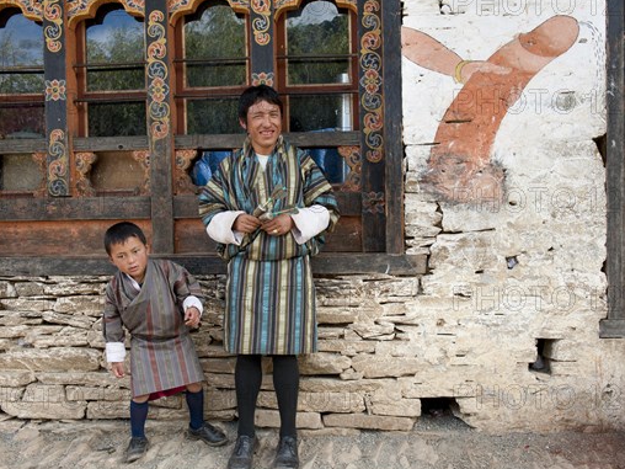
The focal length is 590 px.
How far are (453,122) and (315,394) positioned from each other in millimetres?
1638

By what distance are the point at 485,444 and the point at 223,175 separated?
6.29ft

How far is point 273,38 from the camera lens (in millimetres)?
3307

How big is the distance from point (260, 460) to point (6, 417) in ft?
5.22

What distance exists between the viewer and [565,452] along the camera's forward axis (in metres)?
2.95

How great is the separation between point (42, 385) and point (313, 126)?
2.14 metres

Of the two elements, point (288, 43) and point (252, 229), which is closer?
point (252, 229)

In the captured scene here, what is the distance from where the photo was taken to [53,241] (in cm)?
354

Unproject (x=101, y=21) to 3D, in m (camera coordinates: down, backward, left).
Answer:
(-1.26, -3.56, 1.25)

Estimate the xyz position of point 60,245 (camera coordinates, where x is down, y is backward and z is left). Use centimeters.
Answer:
(7, -353, 148)

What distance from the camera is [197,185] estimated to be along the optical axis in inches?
137

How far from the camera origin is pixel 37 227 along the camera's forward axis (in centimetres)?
356

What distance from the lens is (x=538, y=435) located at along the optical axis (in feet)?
10.3

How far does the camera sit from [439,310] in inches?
125

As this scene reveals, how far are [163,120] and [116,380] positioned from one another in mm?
1494

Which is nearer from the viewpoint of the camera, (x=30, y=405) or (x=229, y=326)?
(x=229, y=326)

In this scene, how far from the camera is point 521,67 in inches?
122

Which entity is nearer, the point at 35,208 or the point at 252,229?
the point at 252,229

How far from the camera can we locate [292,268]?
2.85m

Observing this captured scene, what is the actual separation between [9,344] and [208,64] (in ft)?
6.49

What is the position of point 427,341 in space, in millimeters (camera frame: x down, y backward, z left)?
(574, -3172, -617)
